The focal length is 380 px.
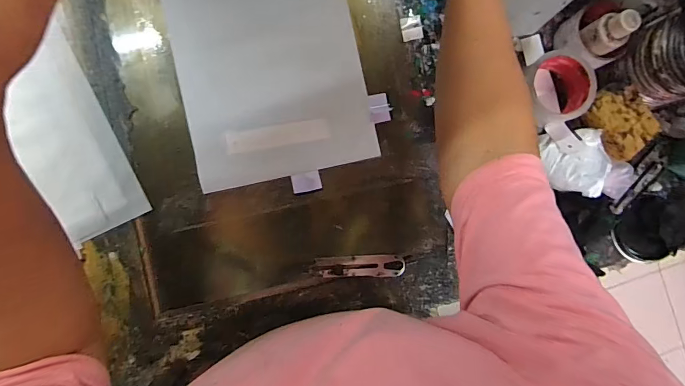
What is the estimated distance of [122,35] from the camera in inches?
20.37

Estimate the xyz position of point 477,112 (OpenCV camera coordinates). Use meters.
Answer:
(0.123, -0.073, 0.344)

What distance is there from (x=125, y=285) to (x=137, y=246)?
0.05 meters

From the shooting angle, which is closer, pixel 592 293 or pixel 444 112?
pixel 592 293

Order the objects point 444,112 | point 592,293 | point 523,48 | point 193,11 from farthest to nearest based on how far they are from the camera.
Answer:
point 523,48 > point 193,11 > point 444,112 > point 592,293

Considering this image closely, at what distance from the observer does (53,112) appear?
0.50 m

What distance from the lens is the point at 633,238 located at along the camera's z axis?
562mm

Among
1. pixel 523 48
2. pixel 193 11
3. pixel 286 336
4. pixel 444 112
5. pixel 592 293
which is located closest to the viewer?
pixel 592 293

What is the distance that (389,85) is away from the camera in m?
0.54

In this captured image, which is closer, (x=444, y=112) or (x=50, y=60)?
(x=444, y=112)

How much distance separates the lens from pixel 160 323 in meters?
0.51

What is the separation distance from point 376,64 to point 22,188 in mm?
429

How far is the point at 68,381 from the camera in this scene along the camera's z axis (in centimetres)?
27.7

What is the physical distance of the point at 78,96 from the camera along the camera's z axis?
0.50 meters

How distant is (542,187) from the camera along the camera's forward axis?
312mm

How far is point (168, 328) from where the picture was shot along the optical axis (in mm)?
509

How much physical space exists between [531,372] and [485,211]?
0.13m

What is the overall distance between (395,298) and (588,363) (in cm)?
33.5

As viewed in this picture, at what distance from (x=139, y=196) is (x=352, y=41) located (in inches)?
14.32

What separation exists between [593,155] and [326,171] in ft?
1.19

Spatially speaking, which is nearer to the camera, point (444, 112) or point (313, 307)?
point (444, 112)

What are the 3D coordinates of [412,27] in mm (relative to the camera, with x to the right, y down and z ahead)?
(101, -238, 541)

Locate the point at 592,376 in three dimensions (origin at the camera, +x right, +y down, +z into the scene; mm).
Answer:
(134, 99, 202)
